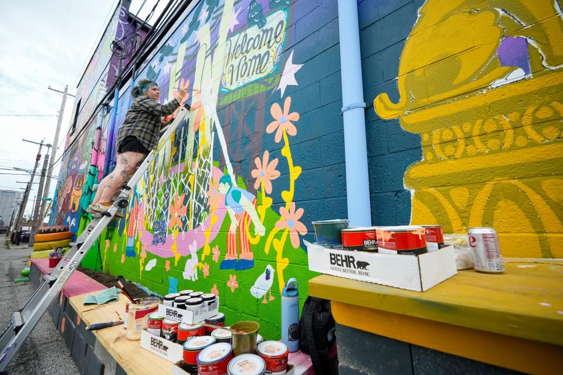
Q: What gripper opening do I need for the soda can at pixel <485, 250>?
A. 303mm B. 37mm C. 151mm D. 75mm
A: D. 75mm
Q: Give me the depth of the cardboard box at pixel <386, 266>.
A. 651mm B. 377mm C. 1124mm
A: A. 651mm
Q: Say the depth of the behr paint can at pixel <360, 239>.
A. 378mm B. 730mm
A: B. 730mm
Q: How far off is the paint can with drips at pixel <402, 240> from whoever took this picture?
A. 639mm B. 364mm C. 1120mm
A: A. 639mm
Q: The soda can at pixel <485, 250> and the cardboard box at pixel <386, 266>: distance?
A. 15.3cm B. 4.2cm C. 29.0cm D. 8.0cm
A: C. 29.0cm
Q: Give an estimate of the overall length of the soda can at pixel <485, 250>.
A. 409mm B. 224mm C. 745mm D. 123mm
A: D. 123mm
